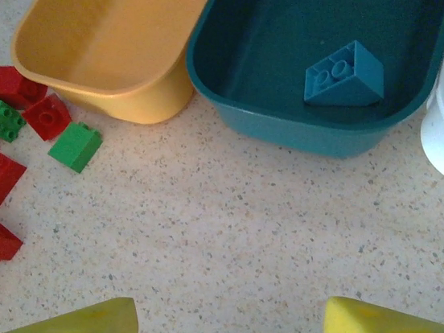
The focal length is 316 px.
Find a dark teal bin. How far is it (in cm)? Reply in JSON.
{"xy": [288, 129], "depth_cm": 20.7}
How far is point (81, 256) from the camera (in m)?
0.267
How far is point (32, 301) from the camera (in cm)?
26.2
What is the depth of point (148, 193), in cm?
27.3
